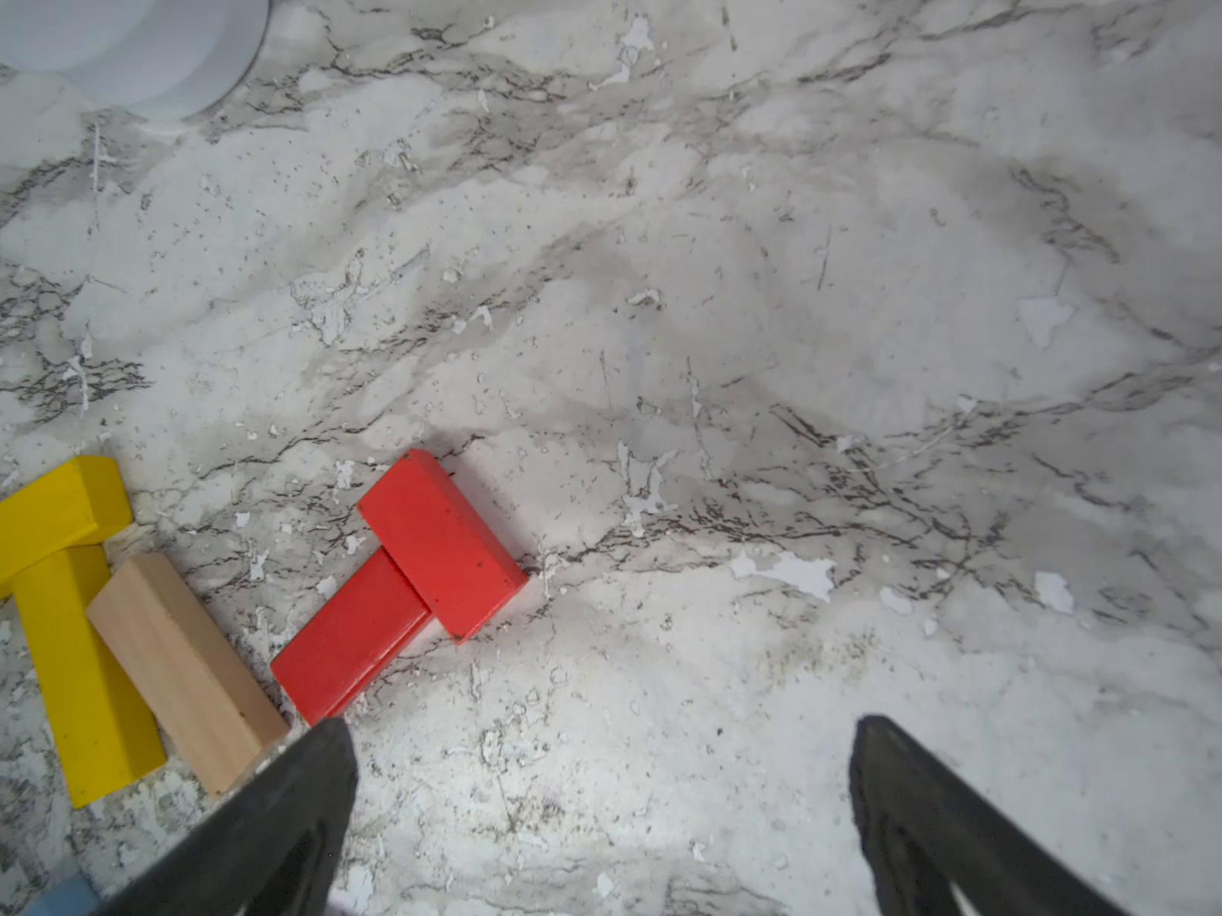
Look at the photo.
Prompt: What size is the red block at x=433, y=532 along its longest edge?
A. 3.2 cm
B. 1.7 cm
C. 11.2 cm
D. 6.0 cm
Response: D

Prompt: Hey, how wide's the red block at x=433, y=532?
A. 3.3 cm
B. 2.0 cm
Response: A

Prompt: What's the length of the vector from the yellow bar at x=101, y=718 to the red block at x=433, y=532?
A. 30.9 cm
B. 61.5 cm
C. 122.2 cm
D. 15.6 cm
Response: D

